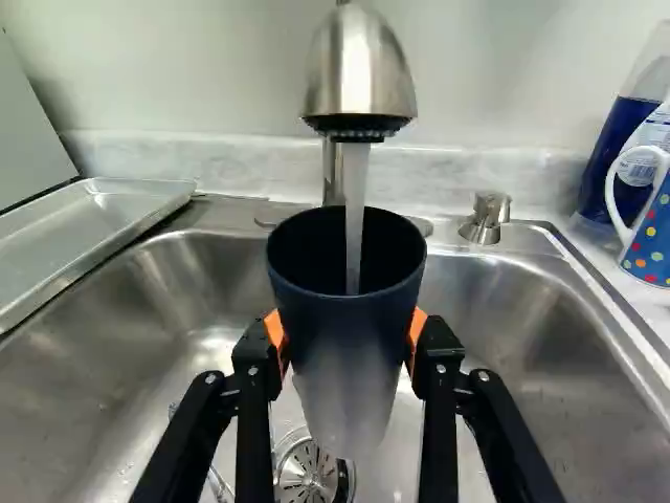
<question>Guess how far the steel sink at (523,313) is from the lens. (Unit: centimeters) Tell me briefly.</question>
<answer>The steel sink at (523,313) is at a depth of 31 cm.</answer>
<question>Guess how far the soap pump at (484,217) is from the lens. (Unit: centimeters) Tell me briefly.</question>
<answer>The soap pump at (484,217) is at a depth of 32 cm.</answer>
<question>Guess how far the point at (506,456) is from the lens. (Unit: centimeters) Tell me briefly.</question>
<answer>The point at (506,456) is at a depth of 9 cm.</answer>
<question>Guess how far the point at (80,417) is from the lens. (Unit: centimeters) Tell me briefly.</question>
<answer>The point at (80,417) is at a depth of 27 cm.</answer>
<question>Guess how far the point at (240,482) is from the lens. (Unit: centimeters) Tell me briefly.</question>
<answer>The point at (240,482) is at a depth of 8 cm.</answer>
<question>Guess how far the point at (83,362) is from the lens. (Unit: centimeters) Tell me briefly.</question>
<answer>The point at (83,362) is at a depth of 27 cm.</answer>
